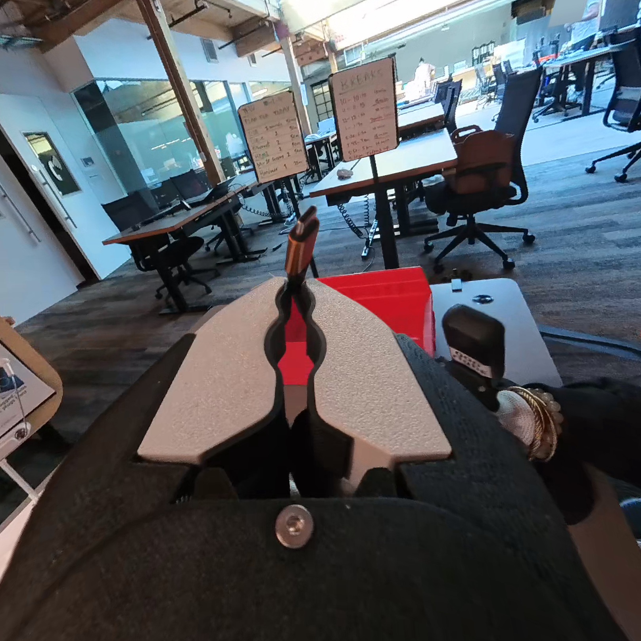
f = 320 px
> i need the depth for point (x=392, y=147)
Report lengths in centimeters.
135 cm
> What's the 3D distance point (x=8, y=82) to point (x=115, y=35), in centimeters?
170 cm
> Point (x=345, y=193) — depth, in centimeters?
178 cm
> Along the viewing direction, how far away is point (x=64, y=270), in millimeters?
4148 mm
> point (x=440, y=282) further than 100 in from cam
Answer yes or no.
no
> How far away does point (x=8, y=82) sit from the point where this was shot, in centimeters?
357 cm
